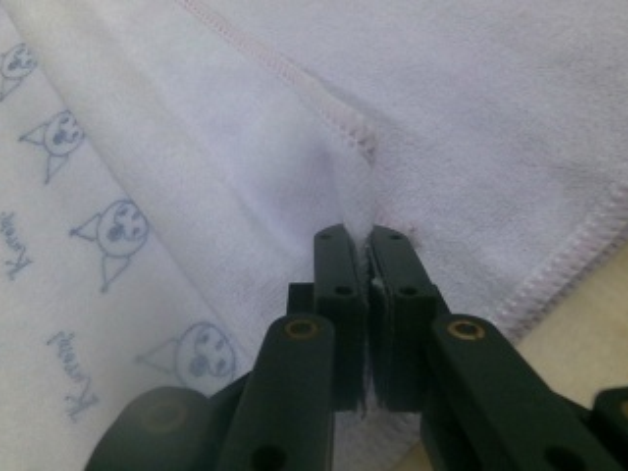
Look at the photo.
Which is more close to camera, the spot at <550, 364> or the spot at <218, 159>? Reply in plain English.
The spot at <550, 364> is nearer the lens.
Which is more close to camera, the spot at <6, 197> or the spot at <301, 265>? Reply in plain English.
The spot at <301, 265> is nearer the lens.
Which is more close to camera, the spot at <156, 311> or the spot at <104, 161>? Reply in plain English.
The spot at <156, 311> is nearer the lens.
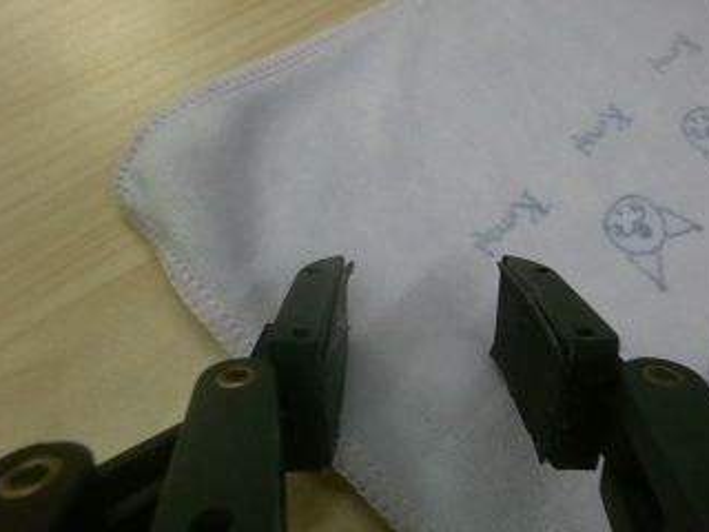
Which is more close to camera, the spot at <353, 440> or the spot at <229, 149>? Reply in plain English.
The spot at <353, 440> is nearer the lens.
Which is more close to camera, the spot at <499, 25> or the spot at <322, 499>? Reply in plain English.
The spot at <322, 499> is nearer the lens.
